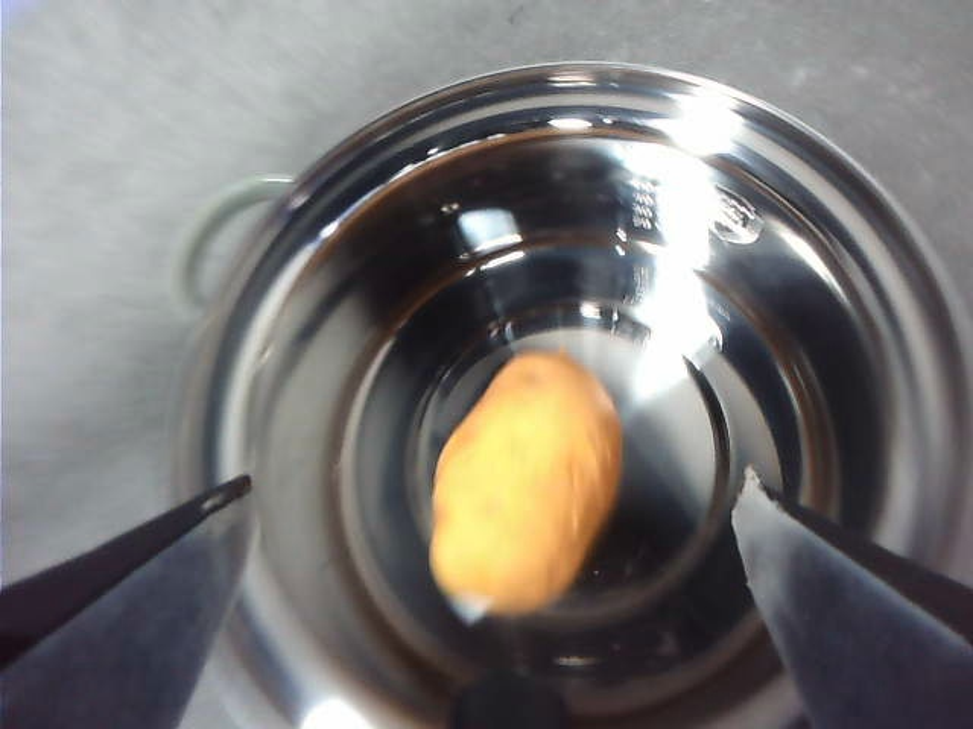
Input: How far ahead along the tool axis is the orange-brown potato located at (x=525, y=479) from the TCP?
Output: 8.0 cm.
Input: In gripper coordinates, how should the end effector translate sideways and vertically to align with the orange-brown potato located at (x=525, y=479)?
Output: 0.9 cm to the right and 4.5 cm down.
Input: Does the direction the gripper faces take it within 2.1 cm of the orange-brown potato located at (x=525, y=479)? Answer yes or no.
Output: No.
